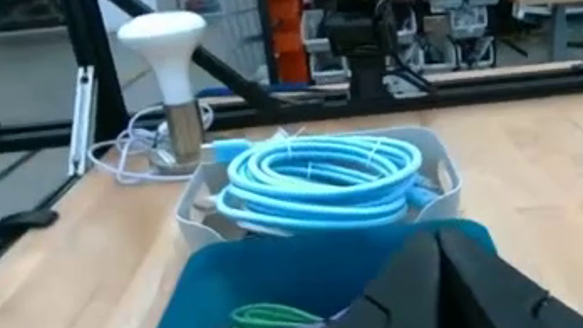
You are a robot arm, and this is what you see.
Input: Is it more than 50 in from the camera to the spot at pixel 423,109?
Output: no
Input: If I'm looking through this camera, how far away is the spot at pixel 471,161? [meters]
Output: 0.574 m
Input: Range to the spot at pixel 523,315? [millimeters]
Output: 64 mm
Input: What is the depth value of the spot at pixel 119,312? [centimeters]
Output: 42.5 cm
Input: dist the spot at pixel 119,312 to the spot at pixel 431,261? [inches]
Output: 15.0 in
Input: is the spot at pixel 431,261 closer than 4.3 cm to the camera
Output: no
